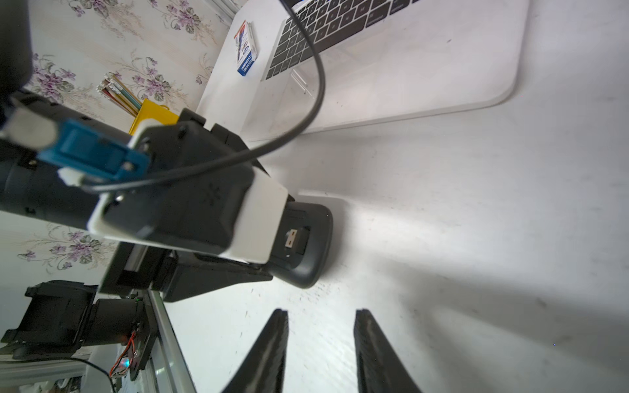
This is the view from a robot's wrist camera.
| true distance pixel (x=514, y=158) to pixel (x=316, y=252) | 11 centimeters |
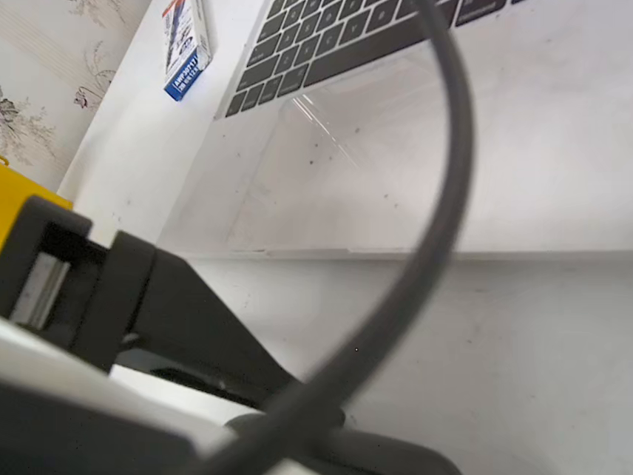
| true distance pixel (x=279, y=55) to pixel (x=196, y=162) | 8 centimeters |
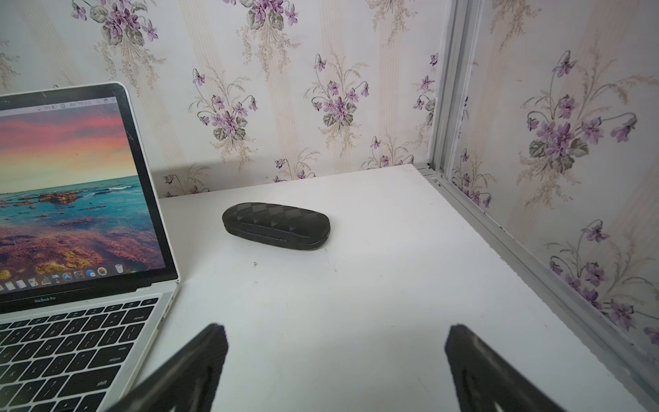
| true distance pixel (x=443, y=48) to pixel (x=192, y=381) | 55 centimeters |
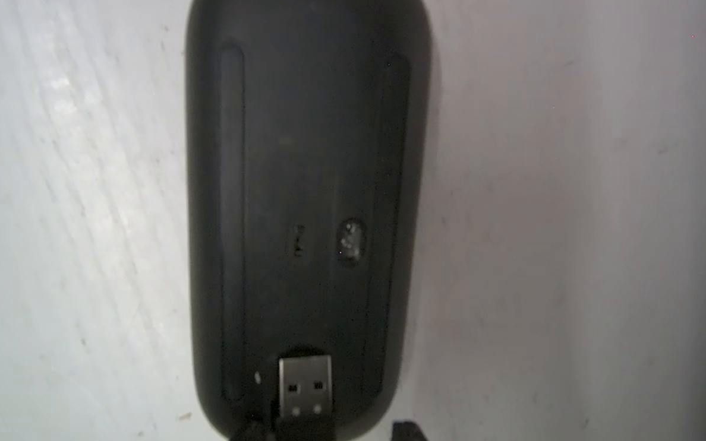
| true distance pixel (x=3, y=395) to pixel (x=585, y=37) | 18 centimeters |
